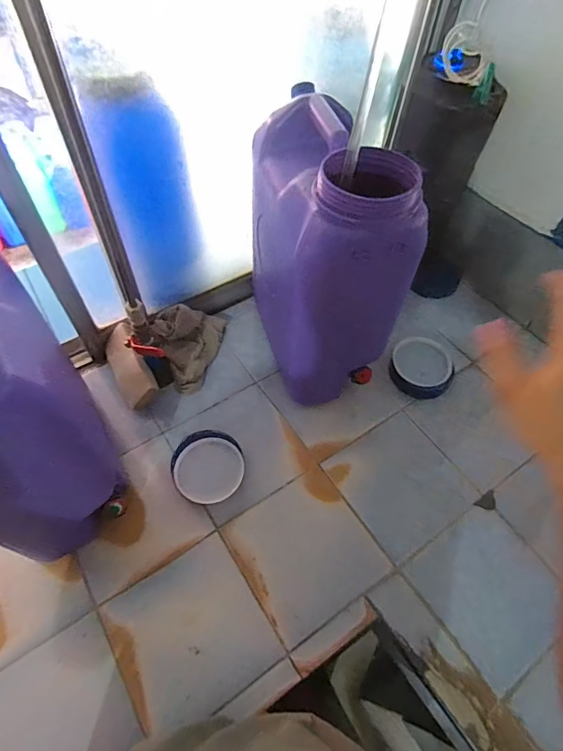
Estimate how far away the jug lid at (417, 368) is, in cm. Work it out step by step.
Edge pixels: (388, 368), (454, 368)
True span: about 12.9 cm
Span in the image = 454 - 388 = 66 px
Focal length: about 430 px
Depth = focal length * true span / span in the image = 430 * 12.9 / 66 = 84.0 cm
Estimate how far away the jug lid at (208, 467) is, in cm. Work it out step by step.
Edge pixels: (208, 429), (208, 506)
True span: about 13.1 cm
Span in the image = 506 - 429 = 77 px
Depth = focal length * true span / span in the image = 430 * 13.1 / 77 = 73.2 cm
